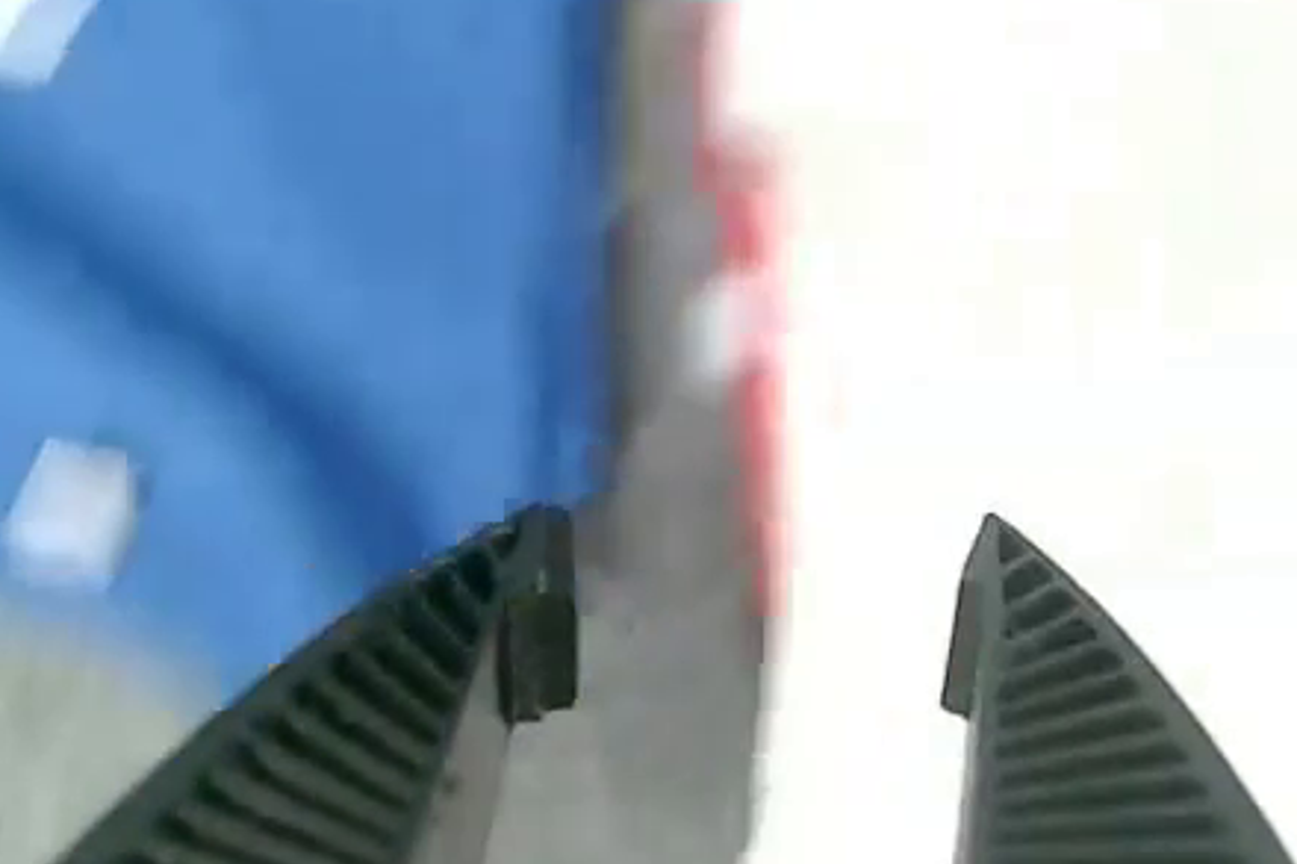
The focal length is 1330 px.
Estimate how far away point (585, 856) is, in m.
0.250
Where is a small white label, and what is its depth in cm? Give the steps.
Pixel: (72, 511)
Edges: (60, 586), (80, 443)
Apparent size = √((80 - 60)² + (586 - 443)²) = 144 px
Real size ≈ 2.6 cm
Distance = focal length × real size / apparent size = 1330 × 2.6 / 144 = 24.0 cm
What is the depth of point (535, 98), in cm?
22.0
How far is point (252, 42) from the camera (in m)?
0.216
